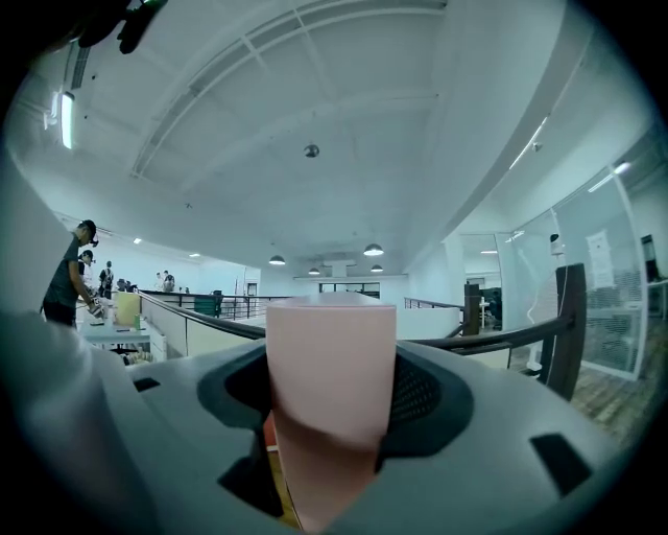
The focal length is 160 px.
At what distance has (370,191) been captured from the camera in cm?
343.2

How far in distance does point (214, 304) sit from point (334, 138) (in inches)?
209.31

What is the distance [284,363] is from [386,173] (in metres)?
3.531

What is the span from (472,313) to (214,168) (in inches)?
195.50

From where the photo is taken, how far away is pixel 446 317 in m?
1.728

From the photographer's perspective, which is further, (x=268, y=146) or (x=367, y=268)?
(x=367, y=268)

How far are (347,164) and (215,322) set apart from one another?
3.086m

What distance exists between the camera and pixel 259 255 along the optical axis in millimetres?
5426

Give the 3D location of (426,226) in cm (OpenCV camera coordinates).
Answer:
(185.8, -78.5, 290.7)

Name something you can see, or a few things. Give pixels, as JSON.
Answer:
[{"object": "folder", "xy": [328, 387]}]

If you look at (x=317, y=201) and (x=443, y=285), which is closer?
(x=443, y=285)

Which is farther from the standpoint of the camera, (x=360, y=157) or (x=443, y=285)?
(x=443, y=285)

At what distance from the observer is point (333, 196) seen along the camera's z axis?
3.675 metres

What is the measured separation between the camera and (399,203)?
12.415 ft

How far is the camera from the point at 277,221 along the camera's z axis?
4729mm

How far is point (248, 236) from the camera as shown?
4.922 metres

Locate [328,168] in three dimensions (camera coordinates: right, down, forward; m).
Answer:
(-0.131, -1.875, 2.807)

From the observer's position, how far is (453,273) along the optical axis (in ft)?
8.479
